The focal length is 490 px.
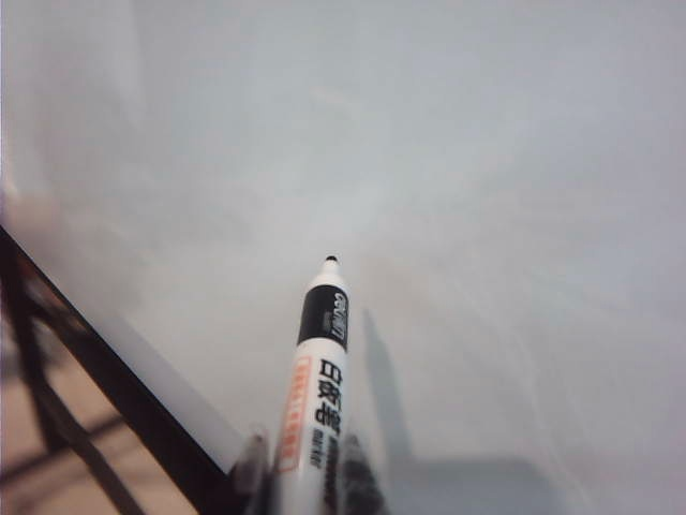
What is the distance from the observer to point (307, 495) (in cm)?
8.0

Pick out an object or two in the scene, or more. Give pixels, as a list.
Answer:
- pen [318,398]
